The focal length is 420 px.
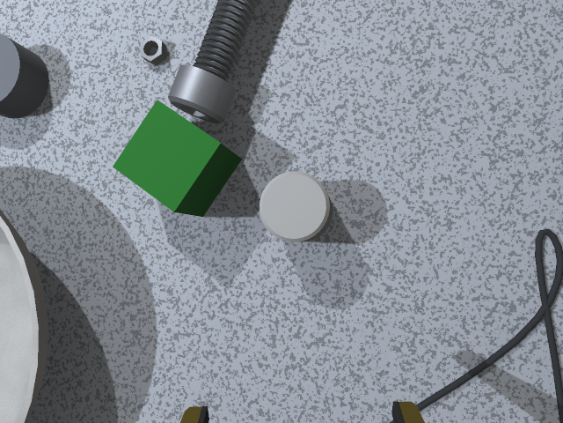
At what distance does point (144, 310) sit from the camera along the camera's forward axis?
0.232m

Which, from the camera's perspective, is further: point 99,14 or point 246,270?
point 99,14

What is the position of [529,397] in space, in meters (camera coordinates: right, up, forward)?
(0.117, -0.088, 0.198)

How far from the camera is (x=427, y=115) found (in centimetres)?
21.4

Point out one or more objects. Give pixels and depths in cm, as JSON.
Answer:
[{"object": "block", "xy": [177, 161], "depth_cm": 19.4}, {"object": "nut", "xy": [149, 46], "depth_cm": 23.9}, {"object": "bolt", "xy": [214, 63], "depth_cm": 21.1}, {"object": "cylinder", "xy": [296, 207], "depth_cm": 18.7}]

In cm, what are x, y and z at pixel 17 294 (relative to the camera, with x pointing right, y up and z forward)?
(-15.2, -4.8, 24.0)

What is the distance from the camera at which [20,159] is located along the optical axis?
0.252 meters

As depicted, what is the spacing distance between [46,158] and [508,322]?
268 millimetres

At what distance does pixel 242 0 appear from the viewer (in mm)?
213

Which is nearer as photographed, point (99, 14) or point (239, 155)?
point (239, 155)

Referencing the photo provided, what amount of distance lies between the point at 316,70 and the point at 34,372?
201mm

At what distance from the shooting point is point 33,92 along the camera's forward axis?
9.57 inches

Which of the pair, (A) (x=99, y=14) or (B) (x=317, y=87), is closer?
(B) (x=317, y=87)

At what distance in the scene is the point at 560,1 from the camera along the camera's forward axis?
0.208 metres

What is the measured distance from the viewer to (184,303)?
9.00 inches

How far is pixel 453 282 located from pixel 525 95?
99 millimetres

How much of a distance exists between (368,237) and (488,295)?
2.51 inches

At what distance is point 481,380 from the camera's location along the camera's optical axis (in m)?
0.202
